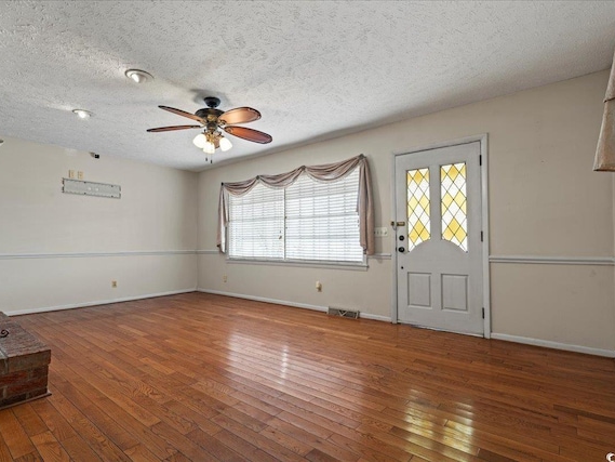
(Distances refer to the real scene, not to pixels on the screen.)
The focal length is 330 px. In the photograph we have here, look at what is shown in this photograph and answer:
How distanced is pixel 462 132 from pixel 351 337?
2.62 m

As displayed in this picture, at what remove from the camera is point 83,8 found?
6.95 feet

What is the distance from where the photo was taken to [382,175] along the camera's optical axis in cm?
441

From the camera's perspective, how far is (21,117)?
388 centimetres

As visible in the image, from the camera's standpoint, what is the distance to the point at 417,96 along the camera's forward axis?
3.55 meters

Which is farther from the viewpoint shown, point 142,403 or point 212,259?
point 212,259

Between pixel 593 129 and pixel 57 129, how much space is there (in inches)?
241

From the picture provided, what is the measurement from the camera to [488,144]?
363 cm

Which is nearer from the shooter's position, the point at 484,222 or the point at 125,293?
the point at 484,222

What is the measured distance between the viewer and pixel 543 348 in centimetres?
324

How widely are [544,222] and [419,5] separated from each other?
2408 mm

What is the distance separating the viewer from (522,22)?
7.80 feet

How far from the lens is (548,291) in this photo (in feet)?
10.8

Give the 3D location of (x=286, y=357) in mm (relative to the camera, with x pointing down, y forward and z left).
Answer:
(1156, 2994, 192)

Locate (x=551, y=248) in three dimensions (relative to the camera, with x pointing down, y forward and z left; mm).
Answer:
(169, 3270, -2378)

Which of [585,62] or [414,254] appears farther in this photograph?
[414,254]

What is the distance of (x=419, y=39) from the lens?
2.55 meters

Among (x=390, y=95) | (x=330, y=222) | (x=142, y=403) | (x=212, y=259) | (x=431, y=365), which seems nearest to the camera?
(x=142, y=403)

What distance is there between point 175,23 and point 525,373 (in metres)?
3.73

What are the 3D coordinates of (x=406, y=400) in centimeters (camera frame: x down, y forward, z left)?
(112, 218, -65)

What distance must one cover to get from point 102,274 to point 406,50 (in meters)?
5.65

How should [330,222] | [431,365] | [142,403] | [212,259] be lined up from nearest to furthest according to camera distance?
[142,403] → [431,365] → [330,222] → [212,259]

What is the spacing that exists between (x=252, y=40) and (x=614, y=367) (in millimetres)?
3927
